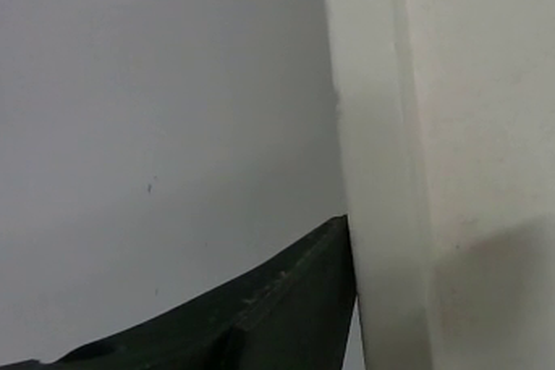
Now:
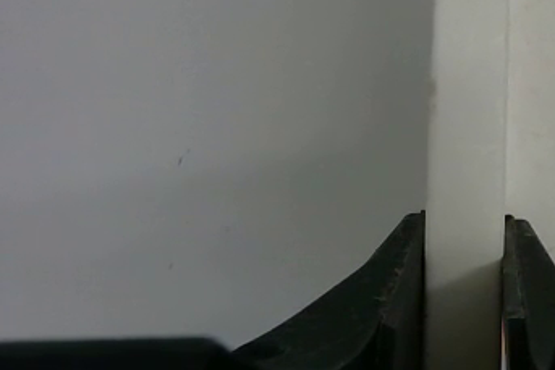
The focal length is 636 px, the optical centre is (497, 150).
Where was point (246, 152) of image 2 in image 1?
[204, 171]
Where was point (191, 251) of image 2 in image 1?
[168, 273]
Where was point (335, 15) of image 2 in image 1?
[268, 25]
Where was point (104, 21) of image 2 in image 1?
[41, 66]
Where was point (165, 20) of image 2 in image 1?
[102, 55]
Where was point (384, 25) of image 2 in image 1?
[317, 28]
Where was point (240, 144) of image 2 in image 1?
[197, 164]
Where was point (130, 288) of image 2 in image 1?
[114, 317]
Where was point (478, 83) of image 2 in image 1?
[367, 89]
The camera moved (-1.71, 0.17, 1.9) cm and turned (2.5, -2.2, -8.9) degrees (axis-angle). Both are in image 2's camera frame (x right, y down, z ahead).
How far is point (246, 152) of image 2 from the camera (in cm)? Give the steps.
Same point in image 1: (204, 171)
Lens distortion: small
Without the rotation = (204, 171) rotated by (-2.5, 2.2, 8.9) degrees = (231, 155)
Parallax in x = 231 − 246 = -15 px
Pixels from centre = 231 − 497 = -266 px
Depth = (focal length × move right − pixels from centre × move ahead) ÷ parallax = (636 × (-1.71) − (-266) × 1.9) ÷ (-15) = (-1087.56 − (-505.4)) ÷ (-15) = -582.16 ÷ (-15) = 38.8 cm
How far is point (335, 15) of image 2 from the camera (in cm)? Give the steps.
Same point in image 1: (268, 25)
Lens distortion: small
Without the rotation = (268, 25) rotated by (-2.5, 2.2, 8.9) degrees = (316, 24)
Parallax in x = 316 − 335 = -19 px
Pixels from centre = 316 − 497 = -181 px
Depth = (focal length × move right − pixels from centre × move ahead) ÷ parallax = (636 × (-1.71) − (-181) × 1.9) ÷ (-19) = (-1087.56 − (-343.9)) ÷ (-19) = -743.66 ÷ (-19) = 39.1 cm
